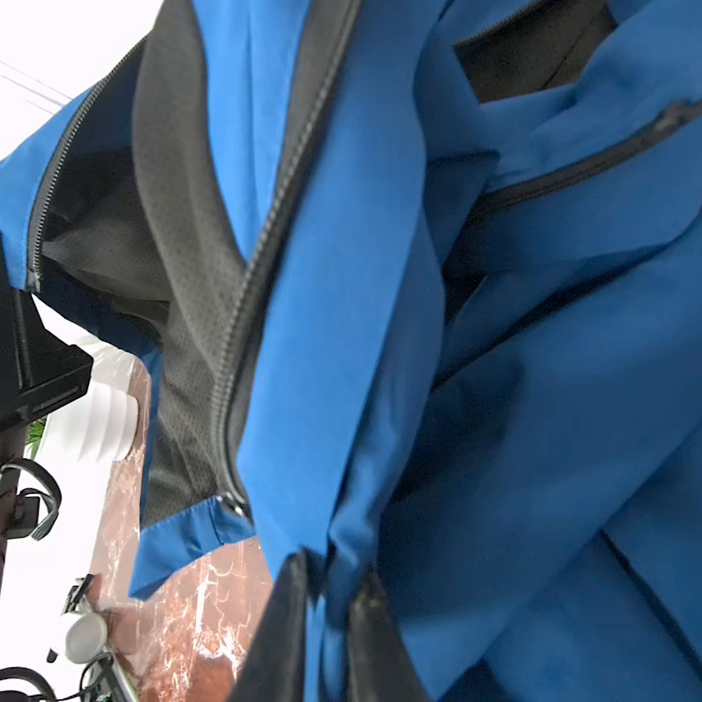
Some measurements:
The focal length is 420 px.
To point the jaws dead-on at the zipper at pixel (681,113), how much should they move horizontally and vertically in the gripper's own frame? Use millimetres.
90 mm right and 86 mm up
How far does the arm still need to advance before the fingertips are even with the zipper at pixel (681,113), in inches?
roughly 2 in
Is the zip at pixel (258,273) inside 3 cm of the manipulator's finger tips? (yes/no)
no
